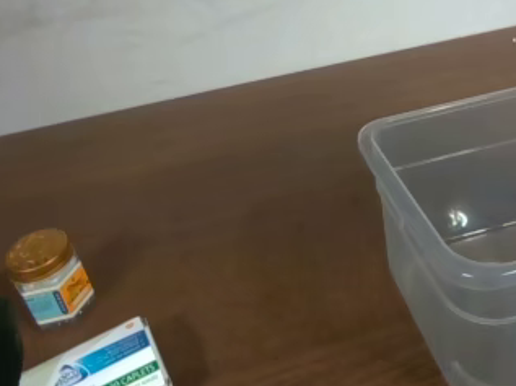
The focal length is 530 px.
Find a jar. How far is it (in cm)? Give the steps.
Pixel: (44, 267)
Opposite edges: (27, 234), (71, 318)
Apparent span = sqrt((71 - 27)^2 + (318 - 234)^2) = 95 px
Actual span: about 5.9 cm
Distance = focal length * actual span / apparent span = 530 * 5.9 / 95 = 32.9 cm
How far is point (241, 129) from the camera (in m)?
0.529
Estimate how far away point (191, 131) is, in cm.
54.2
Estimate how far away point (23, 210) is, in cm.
45.6
